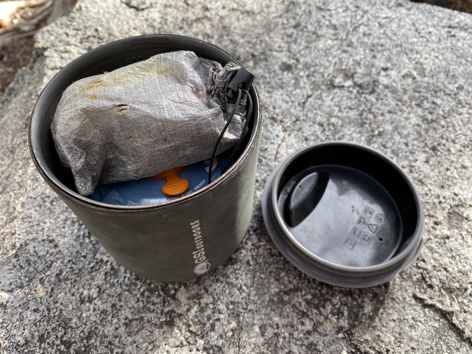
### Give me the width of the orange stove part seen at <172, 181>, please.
Probably around 0.6 inches.

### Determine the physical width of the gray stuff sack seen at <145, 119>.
About 2.0 inches, judging by the image.

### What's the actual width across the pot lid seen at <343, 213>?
Around 4.2 inches across.

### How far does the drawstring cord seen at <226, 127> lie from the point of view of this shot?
Maybe 8.2 inches.

